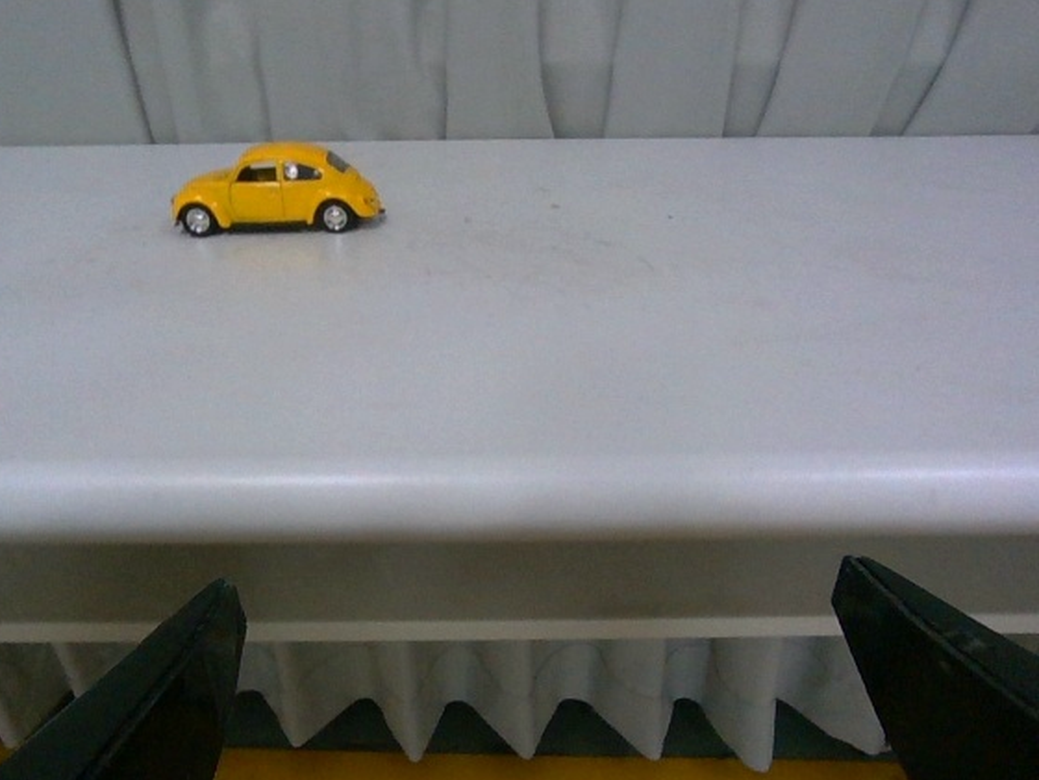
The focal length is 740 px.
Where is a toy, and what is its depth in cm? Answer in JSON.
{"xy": [280, 182], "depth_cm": 43.5}
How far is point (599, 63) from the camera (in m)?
0.558
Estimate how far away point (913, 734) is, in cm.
8.5
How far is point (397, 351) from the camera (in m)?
0.319
